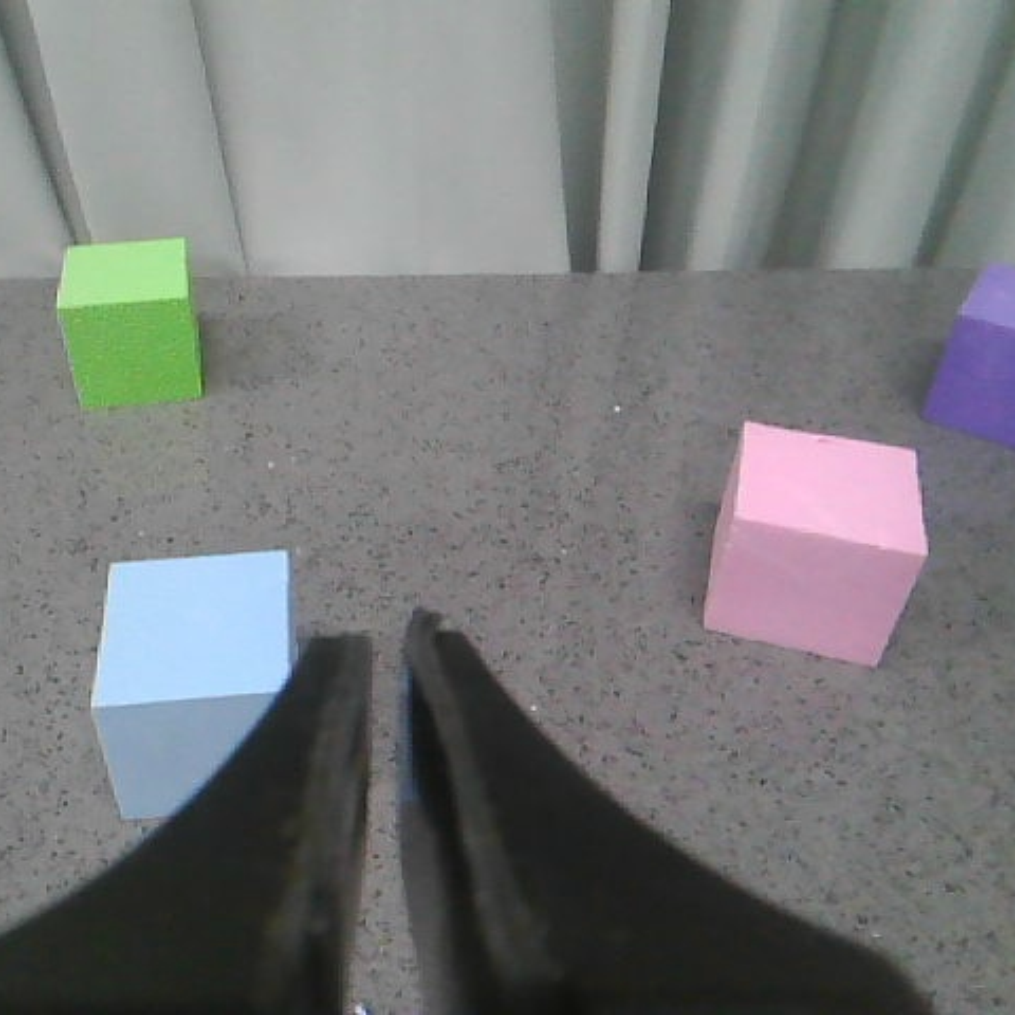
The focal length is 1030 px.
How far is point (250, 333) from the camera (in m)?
0.582
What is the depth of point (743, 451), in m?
0.395
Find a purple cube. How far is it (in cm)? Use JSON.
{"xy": [992, 392], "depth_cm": 47.9}
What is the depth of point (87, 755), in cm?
36.6
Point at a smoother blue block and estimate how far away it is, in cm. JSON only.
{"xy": [197, 643], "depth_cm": 32.4}
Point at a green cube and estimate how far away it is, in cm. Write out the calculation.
Location: (127, 307)
Edges: (121, 244), (135, 402)
Size in pixels = √((135 - 121)² + (402 - 244)²) = 159 px
True size ≈ 8.1 cm
Depth = focal length × true size / size in pixels = 1030 × 8.1 / 159 = 52.5 cm
